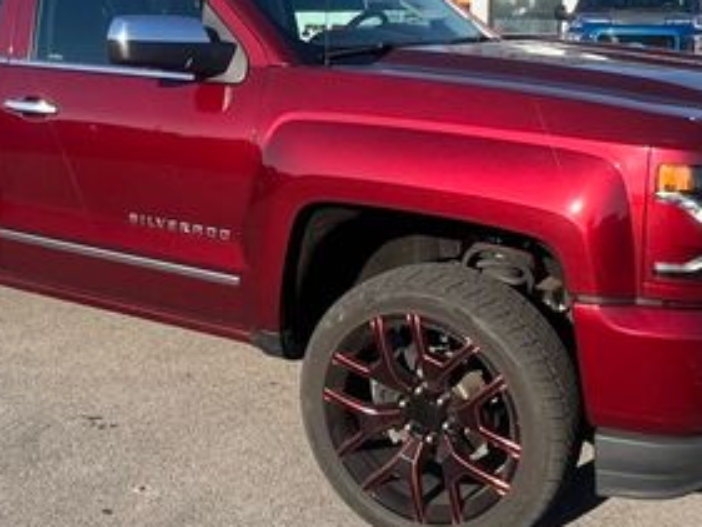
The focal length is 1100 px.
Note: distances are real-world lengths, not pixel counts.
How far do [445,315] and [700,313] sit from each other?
68cm

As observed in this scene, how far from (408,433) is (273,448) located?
0.79m

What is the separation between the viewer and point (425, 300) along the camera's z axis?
3.22 metres

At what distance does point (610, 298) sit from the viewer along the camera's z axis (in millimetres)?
2966

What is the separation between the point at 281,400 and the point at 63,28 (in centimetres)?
169

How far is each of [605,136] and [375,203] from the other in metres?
0.69

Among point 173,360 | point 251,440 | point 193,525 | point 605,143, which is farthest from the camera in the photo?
point 173,360

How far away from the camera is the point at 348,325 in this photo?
337 centimetres

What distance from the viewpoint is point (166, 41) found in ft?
10.9

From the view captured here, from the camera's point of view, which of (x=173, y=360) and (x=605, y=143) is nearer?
(x=605, y=143)

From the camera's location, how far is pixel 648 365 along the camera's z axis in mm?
2945

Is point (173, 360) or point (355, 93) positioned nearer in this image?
point (355, 93)

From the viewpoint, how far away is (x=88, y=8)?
13.1 feet

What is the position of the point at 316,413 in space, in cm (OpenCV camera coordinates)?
(-11, 46, 351)

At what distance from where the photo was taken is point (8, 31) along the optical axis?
4.09 m

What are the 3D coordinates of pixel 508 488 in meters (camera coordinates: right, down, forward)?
(0.44, 0.63, 3.22)

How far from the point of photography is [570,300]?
3.02 meters

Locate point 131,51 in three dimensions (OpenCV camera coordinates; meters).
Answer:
(-0.68, -0.65, 3.29)

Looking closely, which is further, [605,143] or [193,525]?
[193,525]

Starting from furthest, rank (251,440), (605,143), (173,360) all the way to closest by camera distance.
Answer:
(173,360) → (251,440) → (605,143)

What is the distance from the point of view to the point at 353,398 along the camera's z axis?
347 cm

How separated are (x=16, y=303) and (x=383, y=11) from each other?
2.58 meters

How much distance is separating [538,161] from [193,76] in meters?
1.23
